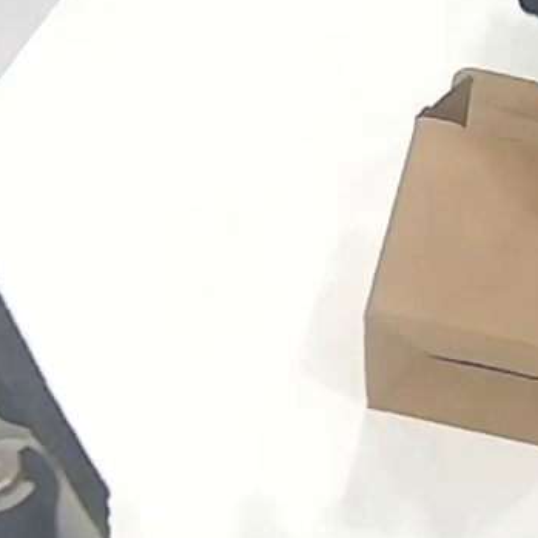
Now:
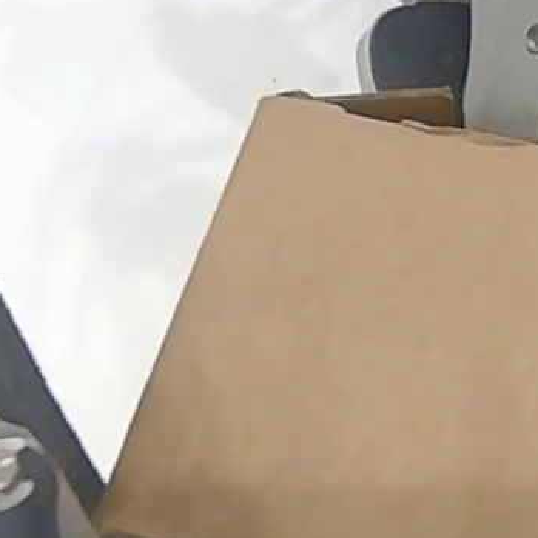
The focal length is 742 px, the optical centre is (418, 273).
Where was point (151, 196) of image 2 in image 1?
[338, 176]
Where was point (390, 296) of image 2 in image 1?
[514, 255]
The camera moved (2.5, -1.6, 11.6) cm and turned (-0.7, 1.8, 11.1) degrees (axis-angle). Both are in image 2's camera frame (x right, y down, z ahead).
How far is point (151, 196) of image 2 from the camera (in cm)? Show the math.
In image 1: (338, 176)
Lens distortion: small
Without the rotation = (338, 176) rotated by (0.7, -1.8, -11.1) degrees = (296, 186)
Shift in x = 296 - 151 = 145 px
Pixels from centre = 296 - 418 = -122 px
Depth = (focal length * move right - pixels from centre * move ahead) / shift = (742 * 2.5 - (-122) * 11.6) / 145 = (1855 - (-1415.2)) / 145 = 3270.2 / 145 = 22.6 cm
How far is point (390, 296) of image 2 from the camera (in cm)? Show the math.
In image 1: (514, 255)
Lens distortion: small
Without the rotation = (514, 255) rotated by (0.7, -1.8, -11.1) degrees = (484, 230)
Shift in x = 484 - 390 = 94 px
Pixels from centre = 484 - 418 = 66 px
Depth = (focal length * move right - pixels from centre * move ahead) / shift = (742 * 2.5 - 66 * 11.6) / 94 = (1855 - 765.6) / 94 = 1089.4 / 94 = 11.6 cm
